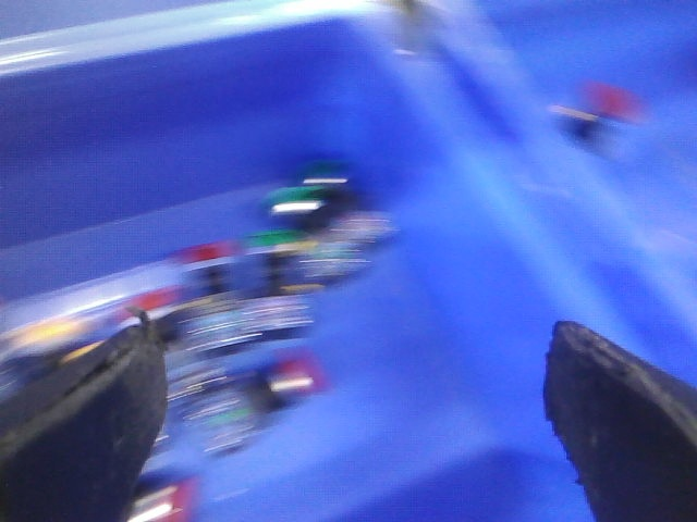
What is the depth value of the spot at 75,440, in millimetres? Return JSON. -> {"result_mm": 76}
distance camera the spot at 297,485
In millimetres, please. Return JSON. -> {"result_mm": 347}
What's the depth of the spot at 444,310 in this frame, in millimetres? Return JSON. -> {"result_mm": 396}
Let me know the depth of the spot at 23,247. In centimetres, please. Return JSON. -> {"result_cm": 38.7}
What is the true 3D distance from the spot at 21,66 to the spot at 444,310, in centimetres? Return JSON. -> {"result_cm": 30.3}
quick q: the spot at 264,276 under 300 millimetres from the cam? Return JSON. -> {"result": false}
